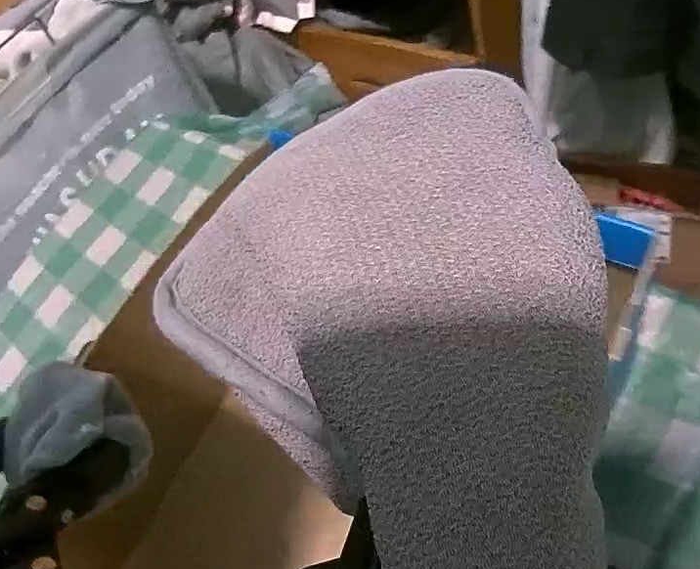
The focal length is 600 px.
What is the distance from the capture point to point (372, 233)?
0.287 ft

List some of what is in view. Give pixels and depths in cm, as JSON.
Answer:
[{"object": "long grey fleece sock", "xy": [431, 363], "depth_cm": 7.9}]

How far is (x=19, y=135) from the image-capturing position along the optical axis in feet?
1.687

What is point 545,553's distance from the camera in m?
0.070

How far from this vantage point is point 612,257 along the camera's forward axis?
246 millimetres

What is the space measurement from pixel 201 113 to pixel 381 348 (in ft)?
2.023

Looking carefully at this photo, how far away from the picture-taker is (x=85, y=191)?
55.5 centimetres

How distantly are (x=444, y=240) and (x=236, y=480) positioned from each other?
0.968 ft

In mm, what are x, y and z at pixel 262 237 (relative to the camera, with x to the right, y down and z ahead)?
(-15, -8, 99)

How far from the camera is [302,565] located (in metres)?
0.299

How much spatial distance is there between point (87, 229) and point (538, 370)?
0.532 metres

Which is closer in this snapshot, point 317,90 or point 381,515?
point 381,515

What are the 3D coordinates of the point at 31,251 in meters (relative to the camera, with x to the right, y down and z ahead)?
(-0.310, -0.041, 0.528)

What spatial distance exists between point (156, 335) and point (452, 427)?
271 mm

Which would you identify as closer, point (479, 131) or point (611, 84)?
point (479, 131)

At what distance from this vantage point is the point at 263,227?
0.099 metres

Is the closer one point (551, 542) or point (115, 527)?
point (551, 542)

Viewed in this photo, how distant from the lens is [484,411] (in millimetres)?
75
